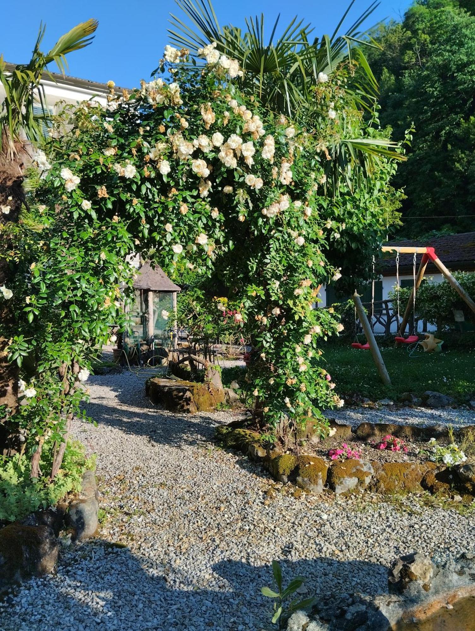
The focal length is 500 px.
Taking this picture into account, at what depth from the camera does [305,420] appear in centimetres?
491

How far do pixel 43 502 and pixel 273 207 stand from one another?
9.22 feet

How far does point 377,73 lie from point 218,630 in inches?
1318

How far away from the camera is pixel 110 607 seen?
9.32 feet

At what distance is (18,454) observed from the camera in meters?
4.02

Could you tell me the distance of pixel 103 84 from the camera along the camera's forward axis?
13.5 metres

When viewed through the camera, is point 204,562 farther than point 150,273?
No

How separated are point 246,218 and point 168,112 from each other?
1.04 m

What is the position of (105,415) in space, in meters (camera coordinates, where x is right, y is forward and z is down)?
(-1.98, 7.54, 1.51)

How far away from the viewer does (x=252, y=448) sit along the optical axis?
204 inches

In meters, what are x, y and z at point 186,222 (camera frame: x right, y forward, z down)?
(-0.39, 3.88, -0.72)

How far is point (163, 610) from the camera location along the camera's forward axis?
9.21 feet

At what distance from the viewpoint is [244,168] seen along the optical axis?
13.4ft

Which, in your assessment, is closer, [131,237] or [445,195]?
[131,237]

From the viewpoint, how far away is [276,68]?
458 centimetres

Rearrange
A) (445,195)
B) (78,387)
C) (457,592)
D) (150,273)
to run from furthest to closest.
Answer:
(445,195) > (150,273) > (78,387) > (457,592)

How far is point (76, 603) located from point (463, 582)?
2.13 m

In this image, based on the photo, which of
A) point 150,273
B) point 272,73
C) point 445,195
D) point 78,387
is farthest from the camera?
point 445,195

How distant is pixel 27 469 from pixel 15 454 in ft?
0.58

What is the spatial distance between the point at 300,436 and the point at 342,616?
310cm

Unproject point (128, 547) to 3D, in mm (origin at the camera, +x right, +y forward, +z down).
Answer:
(-767, 3537, 1636)

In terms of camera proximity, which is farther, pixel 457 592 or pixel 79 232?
pixel 79 232

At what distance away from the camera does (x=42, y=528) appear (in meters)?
3.21
